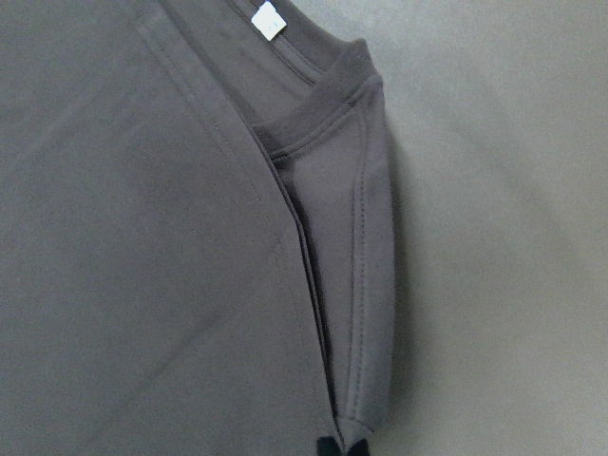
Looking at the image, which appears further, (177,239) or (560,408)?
(177,239)

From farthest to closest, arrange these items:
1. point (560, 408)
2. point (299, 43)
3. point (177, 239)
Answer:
1. point (177, 239)
2. point (299, 43)
3. point (560, 408)

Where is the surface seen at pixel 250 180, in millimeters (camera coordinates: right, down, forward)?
(-29, -25, 233)

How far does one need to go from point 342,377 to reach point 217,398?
0.093m

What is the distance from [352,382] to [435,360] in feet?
0.183

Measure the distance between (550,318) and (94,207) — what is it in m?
0.251

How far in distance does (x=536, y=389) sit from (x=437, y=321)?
0.169ft

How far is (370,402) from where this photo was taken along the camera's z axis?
0.172 m

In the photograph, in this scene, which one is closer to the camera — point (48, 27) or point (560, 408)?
point (560, 408)

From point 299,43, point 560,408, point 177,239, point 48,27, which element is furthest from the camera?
point 48,27

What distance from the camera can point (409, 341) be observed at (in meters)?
0.213

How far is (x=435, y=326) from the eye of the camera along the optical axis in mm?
210

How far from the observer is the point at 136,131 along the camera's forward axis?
0.255 metres

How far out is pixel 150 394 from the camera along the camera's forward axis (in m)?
0.250

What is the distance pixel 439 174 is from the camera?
21.2 cm

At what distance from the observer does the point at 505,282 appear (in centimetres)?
20.3

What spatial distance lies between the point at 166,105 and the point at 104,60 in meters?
0.052

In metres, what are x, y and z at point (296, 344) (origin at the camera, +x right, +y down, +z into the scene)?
(-0.004, 0.057, 0.214)

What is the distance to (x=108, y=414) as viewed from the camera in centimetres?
25.7

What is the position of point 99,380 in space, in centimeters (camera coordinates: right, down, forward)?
(-12.2, 9.2, 26.1)

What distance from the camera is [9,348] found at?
10.90 inches

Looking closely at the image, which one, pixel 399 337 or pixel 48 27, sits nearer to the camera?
pixel 399 337

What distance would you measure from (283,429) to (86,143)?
199 millimetres
